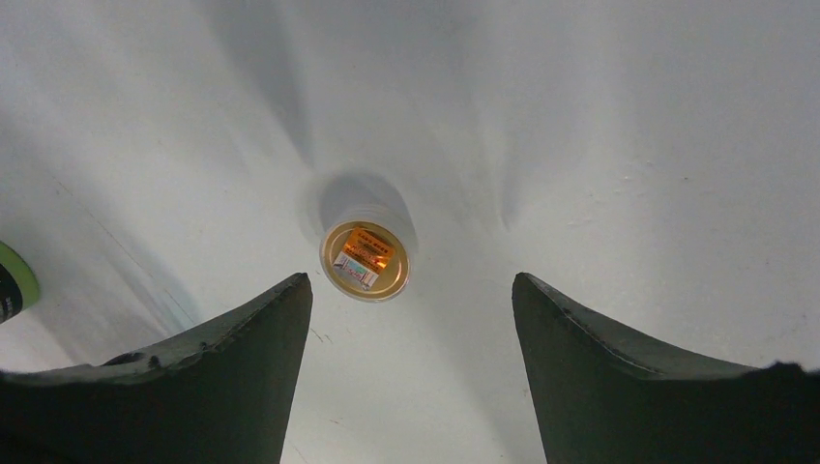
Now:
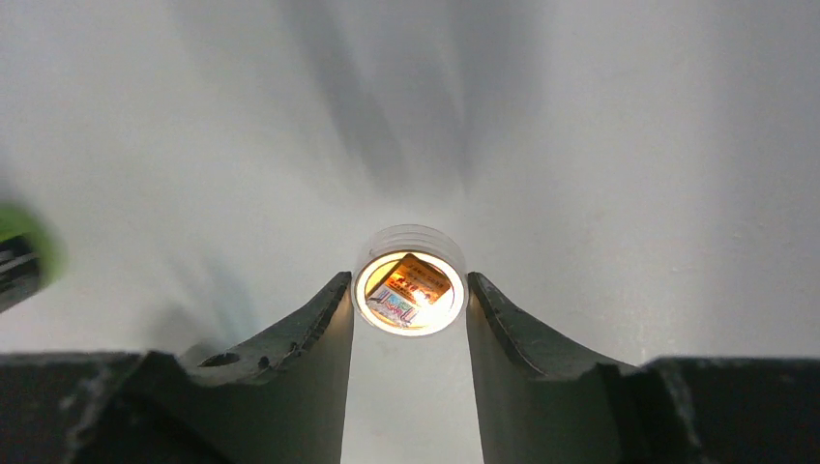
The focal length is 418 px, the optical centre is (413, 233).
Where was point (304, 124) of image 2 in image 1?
[193, 128]
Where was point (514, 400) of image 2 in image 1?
on the gripper
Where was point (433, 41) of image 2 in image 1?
[278, 28]
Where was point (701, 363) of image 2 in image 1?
on the gripper
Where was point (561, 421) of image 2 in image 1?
on the gripper
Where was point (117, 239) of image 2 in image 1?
[76, 258]
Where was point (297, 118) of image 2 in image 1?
[186, 124]
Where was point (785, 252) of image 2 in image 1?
[684, 189]
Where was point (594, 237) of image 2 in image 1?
[481, 199]
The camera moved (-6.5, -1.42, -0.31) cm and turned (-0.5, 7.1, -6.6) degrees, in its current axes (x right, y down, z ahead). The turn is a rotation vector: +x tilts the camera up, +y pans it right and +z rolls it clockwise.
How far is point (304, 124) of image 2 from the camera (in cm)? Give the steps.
In image 1: (193, 128)
Lens distortion: small
Without the rotation = (193, 128) rotated by (0.5, -7.1, 6.6) degrees = (137, 86)
Parallax in x = 137 - 304 = -167 px
Pixels from centre = 137 - 413 = -276 px
Depth = (focal length · move right - pixels from centre · move ahead) / parallax = (418 · (-6.5) - (-276) · (-0.31)) / (-167) = (-2717 - 85.56) / (-167) = -2802.56 / (-167) = 16.8 cm
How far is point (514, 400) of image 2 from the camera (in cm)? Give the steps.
In image 1: it moves with the camera, so can't triangulate
Depth ≈ 8.0 cm
